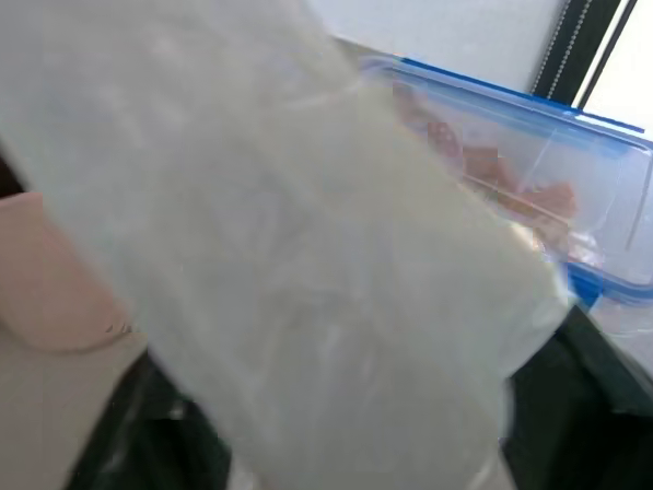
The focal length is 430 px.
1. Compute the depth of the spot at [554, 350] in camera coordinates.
Estimated at 65 millimeters.
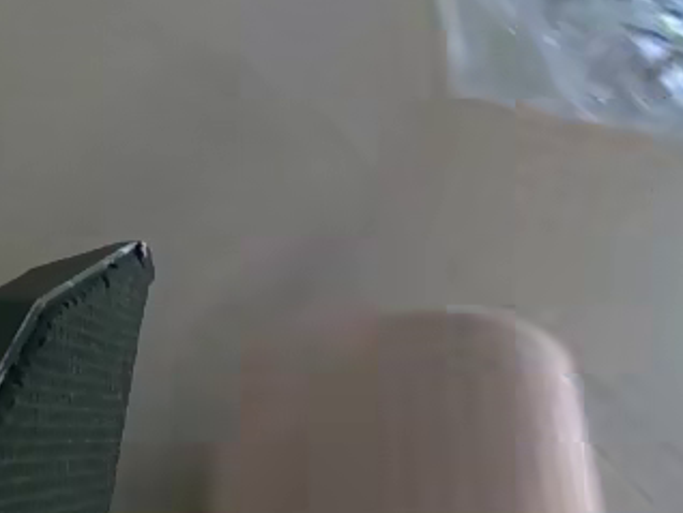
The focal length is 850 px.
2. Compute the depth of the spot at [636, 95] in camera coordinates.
Estimated at 320 millimeters.
